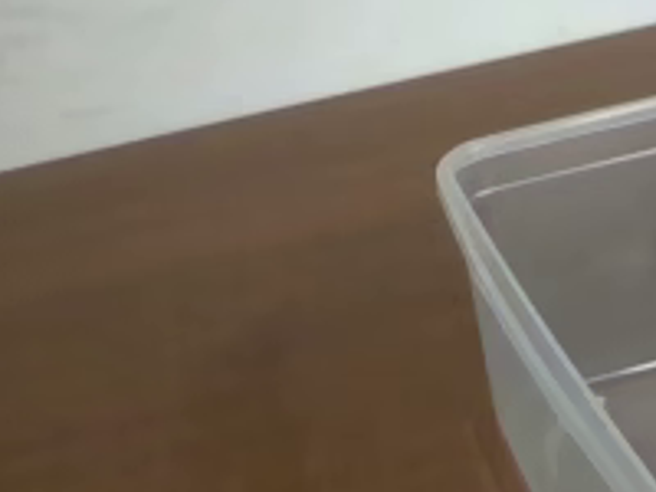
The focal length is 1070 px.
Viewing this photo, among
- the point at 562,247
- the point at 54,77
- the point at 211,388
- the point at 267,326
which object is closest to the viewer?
the point at 562,247

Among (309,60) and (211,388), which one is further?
(309,60)

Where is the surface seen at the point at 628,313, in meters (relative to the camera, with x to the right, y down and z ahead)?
(0.101, 0.023, 0.361)

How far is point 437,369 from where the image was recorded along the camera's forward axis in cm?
39.9

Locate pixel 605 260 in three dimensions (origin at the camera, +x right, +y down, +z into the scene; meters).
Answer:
(0.090, 0.005, 0.349)

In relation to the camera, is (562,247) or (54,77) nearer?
(562,247)

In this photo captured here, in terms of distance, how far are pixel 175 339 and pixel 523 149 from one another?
18.4cm

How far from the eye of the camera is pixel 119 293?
481 mm

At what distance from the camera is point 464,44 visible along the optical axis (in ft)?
2.090

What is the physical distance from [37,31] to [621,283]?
368mm

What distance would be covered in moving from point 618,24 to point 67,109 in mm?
332

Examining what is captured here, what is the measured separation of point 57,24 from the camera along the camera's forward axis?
584 millimetres

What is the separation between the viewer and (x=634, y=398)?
365 mm

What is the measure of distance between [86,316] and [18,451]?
0.087 meters

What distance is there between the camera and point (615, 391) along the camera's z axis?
0.369 m

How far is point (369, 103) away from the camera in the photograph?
620 mm

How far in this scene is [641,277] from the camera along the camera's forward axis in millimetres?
356

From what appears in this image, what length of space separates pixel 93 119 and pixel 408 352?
0.933 feet

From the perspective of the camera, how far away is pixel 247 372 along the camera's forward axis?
1.362 feet

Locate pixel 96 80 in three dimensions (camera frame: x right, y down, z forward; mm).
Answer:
(-131, -94, 603)

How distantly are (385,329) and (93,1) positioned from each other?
27.4 centimetres

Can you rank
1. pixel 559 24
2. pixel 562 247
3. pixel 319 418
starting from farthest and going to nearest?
pixel 559 24, pixel 319 418, pixel 562 247
